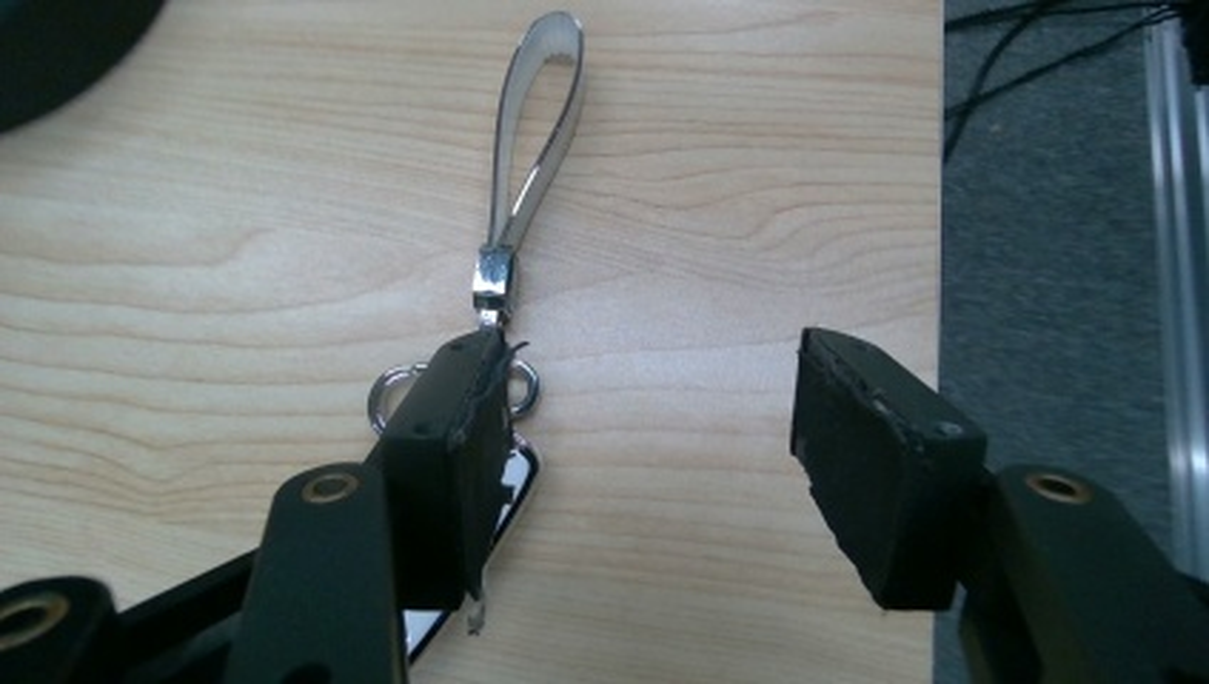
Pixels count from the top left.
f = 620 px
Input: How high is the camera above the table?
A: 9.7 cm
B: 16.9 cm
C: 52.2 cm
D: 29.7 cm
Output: B
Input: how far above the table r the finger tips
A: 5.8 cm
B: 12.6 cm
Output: A
